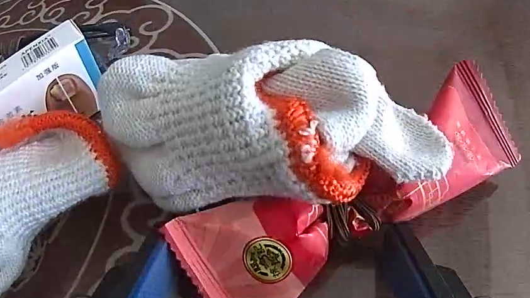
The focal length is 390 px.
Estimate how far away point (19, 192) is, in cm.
9.9
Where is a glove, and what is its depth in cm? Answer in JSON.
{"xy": [280, 119], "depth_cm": 8.7}
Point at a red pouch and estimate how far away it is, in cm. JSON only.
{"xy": [256, 253], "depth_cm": 9.8}
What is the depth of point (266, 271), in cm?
9.7
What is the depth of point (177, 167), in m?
0.099
